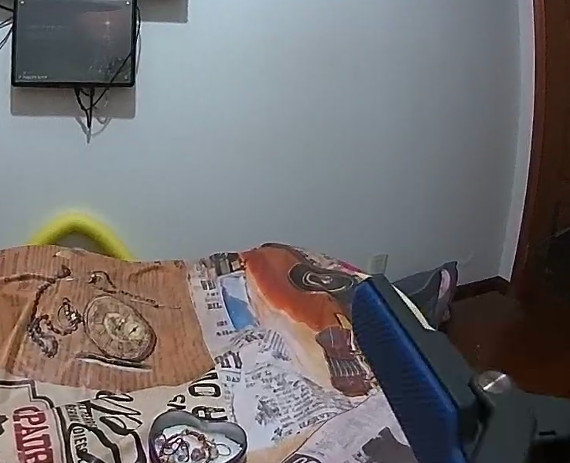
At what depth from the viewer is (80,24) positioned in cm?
124.7

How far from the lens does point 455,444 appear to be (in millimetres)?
101

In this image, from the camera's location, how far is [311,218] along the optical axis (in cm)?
183.2

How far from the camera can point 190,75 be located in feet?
4.922

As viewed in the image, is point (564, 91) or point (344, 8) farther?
point (564, 91)

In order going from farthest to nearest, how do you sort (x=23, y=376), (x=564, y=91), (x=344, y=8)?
(x=564, y=91), (x=344, y=8), (x=23, y=376)

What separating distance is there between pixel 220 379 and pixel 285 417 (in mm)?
113

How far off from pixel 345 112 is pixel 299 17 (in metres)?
0.395

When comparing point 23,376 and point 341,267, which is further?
point 341,267

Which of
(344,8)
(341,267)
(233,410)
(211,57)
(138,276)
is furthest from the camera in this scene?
(344,8)

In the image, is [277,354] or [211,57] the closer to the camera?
[277,354]

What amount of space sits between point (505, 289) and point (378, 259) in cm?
88.4

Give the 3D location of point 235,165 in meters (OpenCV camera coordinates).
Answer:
(-0.173, -0.230, 1.651)

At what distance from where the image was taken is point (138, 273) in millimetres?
933

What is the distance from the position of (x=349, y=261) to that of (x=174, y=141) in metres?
0.875

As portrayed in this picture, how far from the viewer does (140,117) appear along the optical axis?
1.475m

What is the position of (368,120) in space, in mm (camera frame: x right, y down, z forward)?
(337, -420, 1814)

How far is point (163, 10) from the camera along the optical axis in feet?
4.605

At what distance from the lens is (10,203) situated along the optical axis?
4.537ft

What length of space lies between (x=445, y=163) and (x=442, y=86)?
1.098 feet

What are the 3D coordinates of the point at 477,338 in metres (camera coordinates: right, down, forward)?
(0.880, 0.495, 1.988)

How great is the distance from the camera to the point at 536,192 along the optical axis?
2136 millimetres

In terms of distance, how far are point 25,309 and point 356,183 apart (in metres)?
1.426
